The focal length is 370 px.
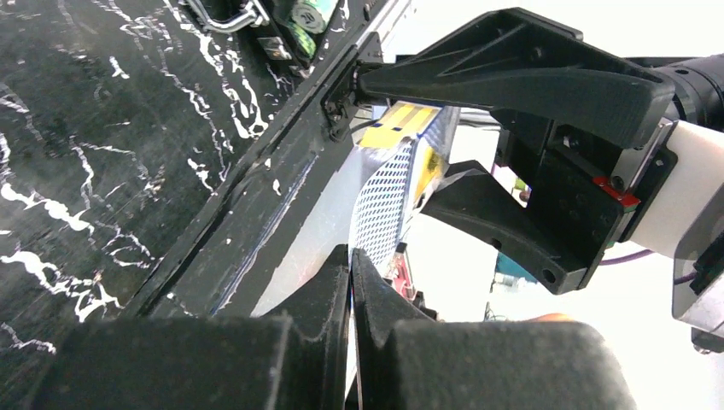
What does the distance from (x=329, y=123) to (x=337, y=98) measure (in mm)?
36

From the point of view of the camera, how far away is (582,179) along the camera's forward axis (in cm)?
16.9

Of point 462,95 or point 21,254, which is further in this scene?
point 21,254

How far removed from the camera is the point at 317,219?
1.762ft

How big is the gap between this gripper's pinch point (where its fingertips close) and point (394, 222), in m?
0.027

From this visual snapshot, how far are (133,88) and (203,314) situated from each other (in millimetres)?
219

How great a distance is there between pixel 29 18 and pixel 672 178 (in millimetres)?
325

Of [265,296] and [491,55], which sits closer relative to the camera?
[491,55]

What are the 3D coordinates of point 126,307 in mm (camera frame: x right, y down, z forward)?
(-180, 78, 288)

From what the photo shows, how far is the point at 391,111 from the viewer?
0.164 m

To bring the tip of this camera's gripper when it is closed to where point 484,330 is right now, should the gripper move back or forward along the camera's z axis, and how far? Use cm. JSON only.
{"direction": "back", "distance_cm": 11.6}

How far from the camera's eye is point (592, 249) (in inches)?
6.83

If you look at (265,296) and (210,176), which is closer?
(210,176)

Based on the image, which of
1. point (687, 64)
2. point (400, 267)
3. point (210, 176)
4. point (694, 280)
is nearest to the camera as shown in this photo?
point (694, 280)

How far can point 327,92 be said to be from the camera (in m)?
0.501

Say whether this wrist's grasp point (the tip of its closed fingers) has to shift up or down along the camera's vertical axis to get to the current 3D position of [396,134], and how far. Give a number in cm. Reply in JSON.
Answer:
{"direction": "up", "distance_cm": 4.7}

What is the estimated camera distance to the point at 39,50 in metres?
0.209

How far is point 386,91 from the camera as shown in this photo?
6.97 inches

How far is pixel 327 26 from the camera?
15.89 inches

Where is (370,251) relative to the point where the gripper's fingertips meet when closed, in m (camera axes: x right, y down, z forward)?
(0.009, 0.000, 0.001)

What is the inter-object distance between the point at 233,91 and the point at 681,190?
33.5cm

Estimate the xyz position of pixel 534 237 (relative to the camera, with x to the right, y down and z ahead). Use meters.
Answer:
(0.093, 0.015, 0.192)

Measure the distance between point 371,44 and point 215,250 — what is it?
410mm

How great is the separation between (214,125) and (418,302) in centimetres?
89.2

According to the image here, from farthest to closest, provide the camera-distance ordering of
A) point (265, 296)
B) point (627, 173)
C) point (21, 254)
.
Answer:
1. point (265, 296)
2. point (21, 254)
3. point (627, 173)

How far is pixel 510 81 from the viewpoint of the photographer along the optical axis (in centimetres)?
15.0

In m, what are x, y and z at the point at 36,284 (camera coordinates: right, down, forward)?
(-0.200, 0.048, 0.228)
